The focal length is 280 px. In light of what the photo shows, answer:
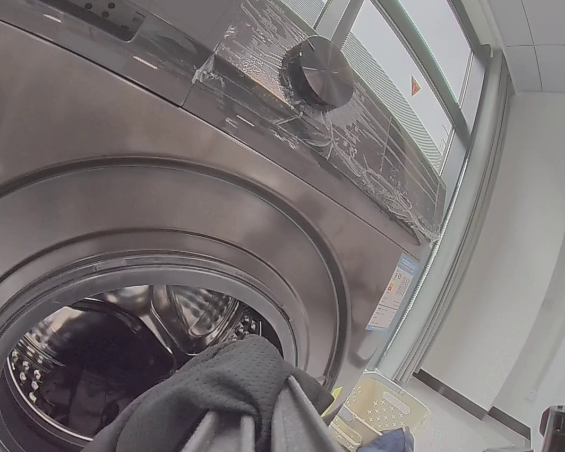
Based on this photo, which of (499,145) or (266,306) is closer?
(266,306)

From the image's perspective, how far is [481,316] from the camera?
1.89 metres

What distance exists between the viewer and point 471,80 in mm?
1959

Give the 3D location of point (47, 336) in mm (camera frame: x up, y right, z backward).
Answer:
(-204, -421, -374)

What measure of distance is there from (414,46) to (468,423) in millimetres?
2581

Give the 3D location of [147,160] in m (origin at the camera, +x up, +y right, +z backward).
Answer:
(0.041, -0.084, -0.158)

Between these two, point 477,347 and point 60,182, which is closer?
point 60,182

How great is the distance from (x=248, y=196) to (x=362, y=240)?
0.14 meters

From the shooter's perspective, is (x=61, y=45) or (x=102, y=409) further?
(x=102, y=409)

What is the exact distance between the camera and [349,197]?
256mm

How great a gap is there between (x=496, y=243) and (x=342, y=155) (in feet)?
8.02

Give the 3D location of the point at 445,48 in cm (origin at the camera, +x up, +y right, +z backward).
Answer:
(129.5, 122.2, -166.8)

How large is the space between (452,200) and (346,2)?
1.56m

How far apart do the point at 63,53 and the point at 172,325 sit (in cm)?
50.8

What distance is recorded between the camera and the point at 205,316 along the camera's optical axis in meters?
0.56

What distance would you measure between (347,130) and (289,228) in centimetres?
9.8

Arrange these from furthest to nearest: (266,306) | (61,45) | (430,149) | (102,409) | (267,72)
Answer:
(430,149) → (102,409) → (266,306) → (267,72) → (61,45)

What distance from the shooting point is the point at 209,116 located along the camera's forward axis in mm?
167

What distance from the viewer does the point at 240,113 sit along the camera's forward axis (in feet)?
0.58

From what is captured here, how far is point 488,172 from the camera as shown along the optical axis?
1.90 metres

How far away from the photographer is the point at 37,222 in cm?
13.2

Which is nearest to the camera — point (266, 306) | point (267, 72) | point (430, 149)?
point (267, 72)

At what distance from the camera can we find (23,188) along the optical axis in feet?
0.40
